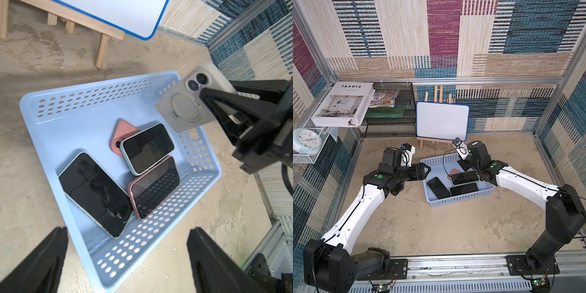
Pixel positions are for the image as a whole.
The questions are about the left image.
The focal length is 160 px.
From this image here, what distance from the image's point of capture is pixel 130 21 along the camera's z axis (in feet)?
0.986

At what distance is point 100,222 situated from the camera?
0.894 ft

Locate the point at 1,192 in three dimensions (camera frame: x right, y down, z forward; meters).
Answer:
(-0.204, 0.060, 0.212)

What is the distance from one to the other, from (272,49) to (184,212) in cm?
64.8

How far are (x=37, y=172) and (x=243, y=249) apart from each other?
0.570 m

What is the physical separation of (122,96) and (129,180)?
0.561 feet

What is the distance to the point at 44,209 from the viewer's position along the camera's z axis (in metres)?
0.237

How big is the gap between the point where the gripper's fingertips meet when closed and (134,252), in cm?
16.7

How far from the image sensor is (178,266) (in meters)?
0.361

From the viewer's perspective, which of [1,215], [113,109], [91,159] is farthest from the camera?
[113,109]

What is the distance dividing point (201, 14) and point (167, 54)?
0.194 metres

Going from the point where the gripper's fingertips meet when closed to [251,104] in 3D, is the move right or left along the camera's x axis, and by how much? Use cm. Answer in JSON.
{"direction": "right", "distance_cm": 12.1}

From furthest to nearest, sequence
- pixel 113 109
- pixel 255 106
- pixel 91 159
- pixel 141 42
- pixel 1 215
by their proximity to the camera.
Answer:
pixel 141 42 → pixel 113 109 → pixel 91 159 → pixel 1 215 → pixel 255 106

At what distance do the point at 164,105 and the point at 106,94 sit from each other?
0.364 ft

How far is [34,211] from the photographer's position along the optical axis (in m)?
0.230

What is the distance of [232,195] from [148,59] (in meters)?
0.461

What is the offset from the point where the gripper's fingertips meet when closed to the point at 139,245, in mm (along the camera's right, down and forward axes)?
(-2, 89, 152)

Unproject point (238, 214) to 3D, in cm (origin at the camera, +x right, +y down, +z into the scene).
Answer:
(27.4, 19.3, 53.4)

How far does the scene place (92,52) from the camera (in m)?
0.358

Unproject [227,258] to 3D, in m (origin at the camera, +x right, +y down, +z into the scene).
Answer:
(0.033, 0.044, 0.074)

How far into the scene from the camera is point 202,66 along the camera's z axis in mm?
212

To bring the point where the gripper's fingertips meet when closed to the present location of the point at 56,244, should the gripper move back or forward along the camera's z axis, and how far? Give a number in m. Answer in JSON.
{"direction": "back", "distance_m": 0.018}

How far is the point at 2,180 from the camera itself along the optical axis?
21.5cm

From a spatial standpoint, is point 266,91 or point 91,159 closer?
point 266,91

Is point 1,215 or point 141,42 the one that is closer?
point 1,215

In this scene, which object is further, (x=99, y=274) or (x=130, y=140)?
(x=130, y=140)

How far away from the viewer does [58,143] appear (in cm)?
27.0
